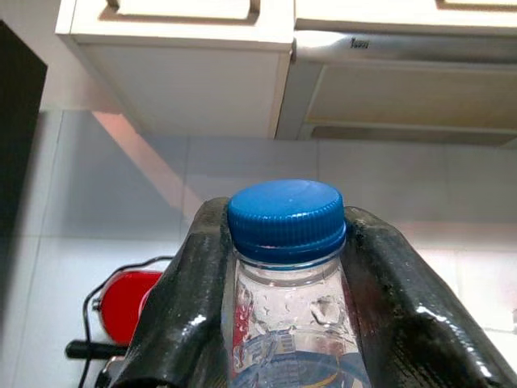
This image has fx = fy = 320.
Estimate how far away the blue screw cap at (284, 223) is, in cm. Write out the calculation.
Actual size ≈ 2.8 cm
Endpoints: (230, 230), (344, 216)
Size in pixels = sqrt((344 - 230)^2 + (230 - 216)^2) = 115 px
Depth = focal length * actual size / size in pixels = 320 * 2.8 / 115 = 7.8 cm
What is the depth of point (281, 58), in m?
0.478
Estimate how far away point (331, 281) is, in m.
0.078
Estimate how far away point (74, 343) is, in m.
0.526
